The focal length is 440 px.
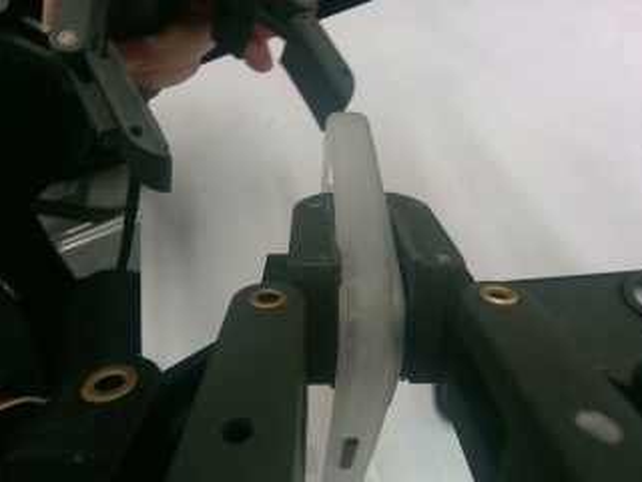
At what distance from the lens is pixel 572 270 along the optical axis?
9.86 inches

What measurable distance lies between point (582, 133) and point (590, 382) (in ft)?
1.03

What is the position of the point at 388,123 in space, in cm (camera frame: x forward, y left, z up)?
(36.6, -5.7, 9.9)

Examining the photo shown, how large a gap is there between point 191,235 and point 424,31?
1.000ft

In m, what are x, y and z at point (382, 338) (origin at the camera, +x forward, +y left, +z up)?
(0.079, -0.011, -0.018)

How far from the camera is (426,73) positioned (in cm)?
39.4

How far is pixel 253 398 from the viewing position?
0.175 ft

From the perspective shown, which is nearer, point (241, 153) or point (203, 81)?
point (241, 153)

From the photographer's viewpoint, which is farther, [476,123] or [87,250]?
[87,250]

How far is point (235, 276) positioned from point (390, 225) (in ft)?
0.75

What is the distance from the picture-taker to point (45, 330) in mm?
353

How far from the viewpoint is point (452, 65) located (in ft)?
1.29

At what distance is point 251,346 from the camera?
6.3 cm

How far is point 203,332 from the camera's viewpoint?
28.9 centimetres

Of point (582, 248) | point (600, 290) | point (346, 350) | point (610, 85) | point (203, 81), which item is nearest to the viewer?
point (346, 350)

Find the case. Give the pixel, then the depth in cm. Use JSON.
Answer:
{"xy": [364, 264], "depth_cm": 8.7}

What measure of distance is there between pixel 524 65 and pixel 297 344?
390 millimetres

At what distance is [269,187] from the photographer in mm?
356
